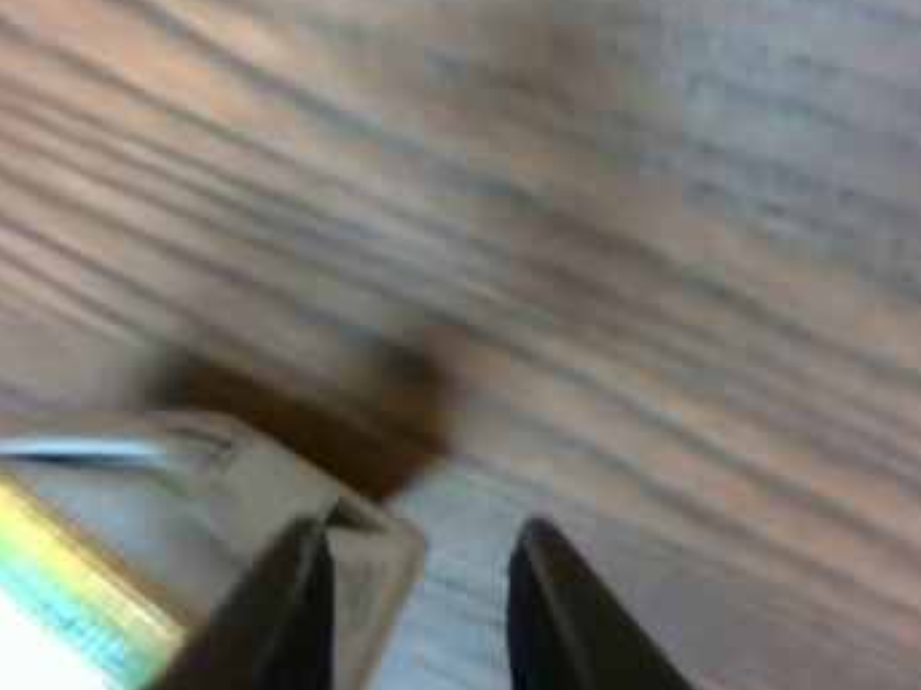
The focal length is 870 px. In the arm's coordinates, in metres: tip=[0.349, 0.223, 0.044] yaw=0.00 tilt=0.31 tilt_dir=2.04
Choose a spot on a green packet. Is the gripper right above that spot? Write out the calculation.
Green packet: pixel (4, 637)
Going straight down, the gripper lands at: (458, 421)
Error right in the image ~ -0.043 m
Error up in the image ~ -0.007 m
Image right, in the arm's axes = (cos(yaw), sin(yaw)) = (cos(0.00), sin(0.00)) = (1.000, 0.000)
Image up, in the arm's axes = (-sin(yaw), cos(yaw)) = (0.000, 1.000)
Move = error right * image right + error up * image up = -0.043 * (1.000, 0.000) + (-0.007) * (0.000, 1.000) = (-0.043, -0.007) m
Target = tip + move = (0.349, 0.223) + (-0.043, -0.007) = (0.306, 0.216) m
Distance to move = sqrt((-0.043)**2 + (-0.007)**2) = 0.044 m
Lined up (within 0.02 m)? 0.044 >= 0.02, so no
